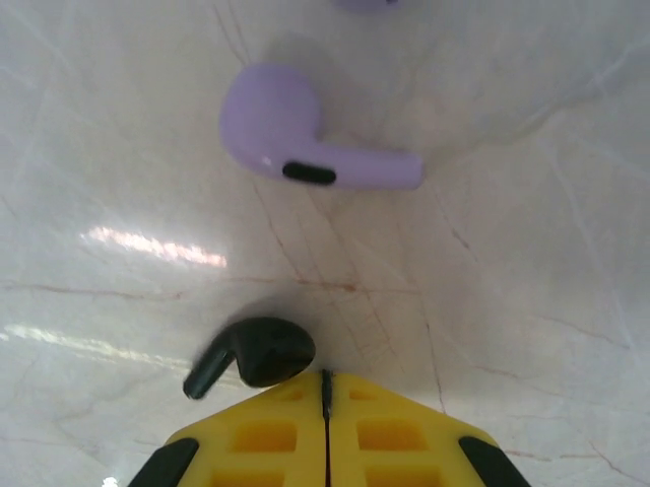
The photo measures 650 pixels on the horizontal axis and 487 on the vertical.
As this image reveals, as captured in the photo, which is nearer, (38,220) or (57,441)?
(38,220)

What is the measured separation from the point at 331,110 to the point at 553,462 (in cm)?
10.6

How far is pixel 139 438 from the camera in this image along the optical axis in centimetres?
10.6

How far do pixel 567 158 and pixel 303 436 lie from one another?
0.064 m

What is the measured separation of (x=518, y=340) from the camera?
86 mm

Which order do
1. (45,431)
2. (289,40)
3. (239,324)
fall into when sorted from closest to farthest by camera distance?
(289,40), (239,324), (45,431)

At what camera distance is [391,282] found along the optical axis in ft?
0.263

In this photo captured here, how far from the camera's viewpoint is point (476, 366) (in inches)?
3.53

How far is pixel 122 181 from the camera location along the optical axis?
7.3 centimetres

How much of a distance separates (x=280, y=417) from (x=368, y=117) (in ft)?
0.175

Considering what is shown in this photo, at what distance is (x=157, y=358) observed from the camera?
0.303 ft

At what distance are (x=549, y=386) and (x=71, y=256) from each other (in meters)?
0.109

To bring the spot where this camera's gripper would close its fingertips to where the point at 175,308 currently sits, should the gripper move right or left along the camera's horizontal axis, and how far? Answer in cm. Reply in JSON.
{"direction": "left", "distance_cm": 3.3}

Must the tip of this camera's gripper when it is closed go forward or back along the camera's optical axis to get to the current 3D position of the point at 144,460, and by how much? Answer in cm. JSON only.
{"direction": "forward", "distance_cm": 1.7}

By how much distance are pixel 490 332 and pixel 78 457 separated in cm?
11.4

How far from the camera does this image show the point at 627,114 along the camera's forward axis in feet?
0.210

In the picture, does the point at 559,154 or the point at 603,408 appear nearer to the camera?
the point at 559,154

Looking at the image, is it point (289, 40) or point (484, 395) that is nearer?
point (289, 40)

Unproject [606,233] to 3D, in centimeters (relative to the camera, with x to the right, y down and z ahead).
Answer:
(5.3, -0.2, 7.4)

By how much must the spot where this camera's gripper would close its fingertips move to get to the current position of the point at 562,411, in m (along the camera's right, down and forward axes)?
(0.057, 0.005, 0.002)

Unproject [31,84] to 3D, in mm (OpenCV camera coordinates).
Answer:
(-48, -27, 65)

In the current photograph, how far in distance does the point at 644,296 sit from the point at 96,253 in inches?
4.35

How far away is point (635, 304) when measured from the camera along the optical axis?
81mm

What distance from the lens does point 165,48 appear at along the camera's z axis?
0.204 ft

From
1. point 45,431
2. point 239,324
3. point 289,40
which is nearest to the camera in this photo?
point 289,40

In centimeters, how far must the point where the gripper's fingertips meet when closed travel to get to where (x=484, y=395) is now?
3.7

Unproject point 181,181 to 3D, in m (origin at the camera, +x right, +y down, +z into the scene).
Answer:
(-0.025, -0.012, 0.072)
